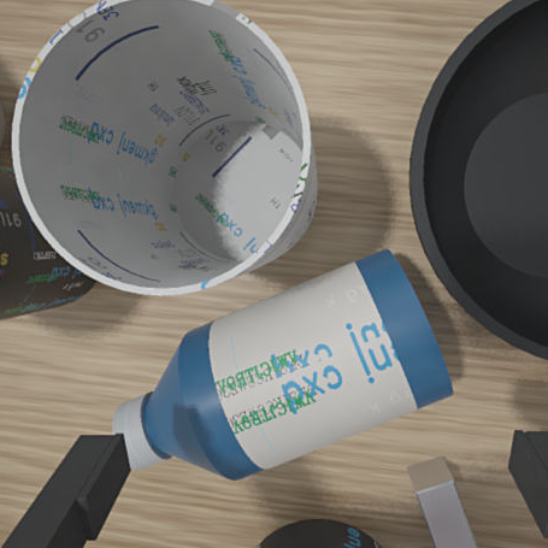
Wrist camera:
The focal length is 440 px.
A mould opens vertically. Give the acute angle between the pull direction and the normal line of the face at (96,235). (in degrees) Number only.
90

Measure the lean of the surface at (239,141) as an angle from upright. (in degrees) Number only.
90

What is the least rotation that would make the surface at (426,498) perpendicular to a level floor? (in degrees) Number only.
88

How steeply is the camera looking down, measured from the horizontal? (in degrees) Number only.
81

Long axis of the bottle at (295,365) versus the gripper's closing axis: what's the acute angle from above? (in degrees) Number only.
22

